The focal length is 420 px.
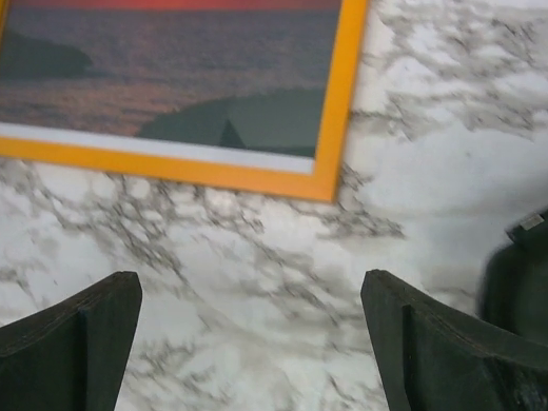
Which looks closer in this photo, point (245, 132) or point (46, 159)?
point (245, 132)

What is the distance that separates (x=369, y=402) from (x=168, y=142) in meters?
0.294

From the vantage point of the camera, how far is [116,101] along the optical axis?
423 millimetres

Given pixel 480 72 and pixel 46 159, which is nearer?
pixel 480 72

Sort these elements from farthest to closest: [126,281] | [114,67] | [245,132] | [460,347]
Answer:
[114,67]
[245,132]
[126,281]
[460,347]

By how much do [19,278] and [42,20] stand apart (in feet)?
0.949

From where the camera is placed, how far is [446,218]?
1.092ft

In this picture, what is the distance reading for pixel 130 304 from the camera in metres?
0.136

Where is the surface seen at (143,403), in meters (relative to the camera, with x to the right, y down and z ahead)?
(-0.126, 0.191, 0.386)

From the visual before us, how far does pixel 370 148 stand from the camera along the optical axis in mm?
357

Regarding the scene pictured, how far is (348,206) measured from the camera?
356 millimetres

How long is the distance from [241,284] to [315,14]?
24.9 centimetres

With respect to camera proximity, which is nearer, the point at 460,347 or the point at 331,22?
the point at 460,347

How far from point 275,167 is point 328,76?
0.296 feet

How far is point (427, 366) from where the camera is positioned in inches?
3.65

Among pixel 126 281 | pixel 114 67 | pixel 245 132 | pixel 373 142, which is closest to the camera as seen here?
pixel 126 281

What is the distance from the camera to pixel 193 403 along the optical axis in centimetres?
37.3

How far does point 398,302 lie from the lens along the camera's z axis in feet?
0.366

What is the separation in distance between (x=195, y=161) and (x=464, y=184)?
0.761 ft

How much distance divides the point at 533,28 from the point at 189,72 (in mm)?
295

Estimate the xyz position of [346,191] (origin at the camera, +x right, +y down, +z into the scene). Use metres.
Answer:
(0.062, -0.012, 0.358)

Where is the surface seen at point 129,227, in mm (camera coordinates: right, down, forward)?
(-146, 22, 413)

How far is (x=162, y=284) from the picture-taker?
39.5 centimetres
